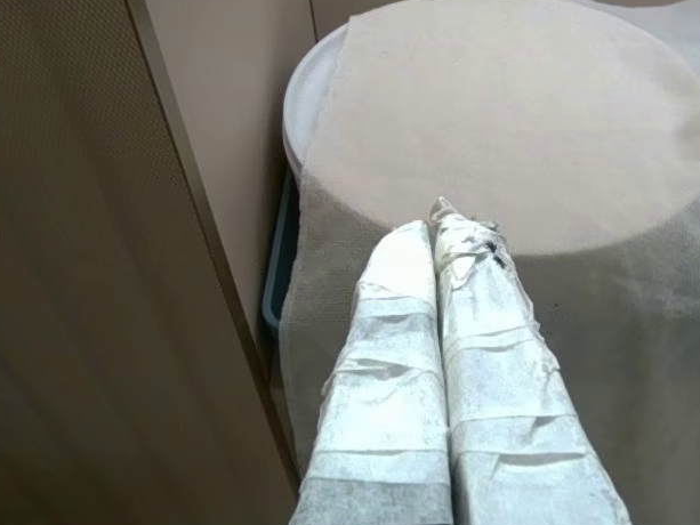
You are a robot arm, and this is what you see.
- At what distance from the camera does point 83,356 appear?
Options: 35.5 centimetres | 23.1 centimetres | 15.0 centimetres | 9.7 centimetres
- 35.5 centimetres
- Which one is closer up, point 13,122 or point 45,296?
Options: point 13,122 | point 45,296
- point 13,122
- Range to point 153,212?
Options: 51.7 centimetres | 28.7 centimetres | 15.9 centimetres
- 28.7 centimetres
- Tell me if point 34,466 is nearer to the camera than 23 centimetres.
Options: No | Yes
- No
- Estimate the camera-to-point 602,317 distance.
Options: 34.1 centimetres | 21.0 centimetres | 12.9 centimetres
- 34.1 centimetres
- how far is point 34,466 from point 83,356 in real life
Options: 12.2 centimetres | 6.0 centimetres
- 12.2 centimetres
